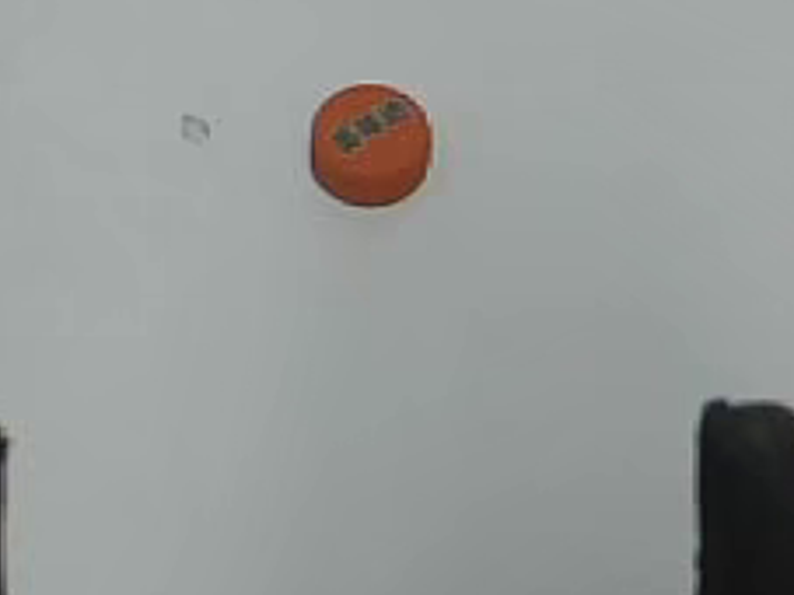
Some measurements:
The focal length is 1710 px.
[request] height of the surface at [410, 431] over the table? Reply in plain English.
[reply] Relative to the table, the height of the surface at [410, 431] is 0 mm.
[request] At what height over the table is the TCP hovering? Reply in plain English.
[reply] To bring its tips level with the table, the hand must descend 220 mm.
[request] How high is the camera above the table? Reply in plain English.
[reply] The lens's height over the table is 333 mm.
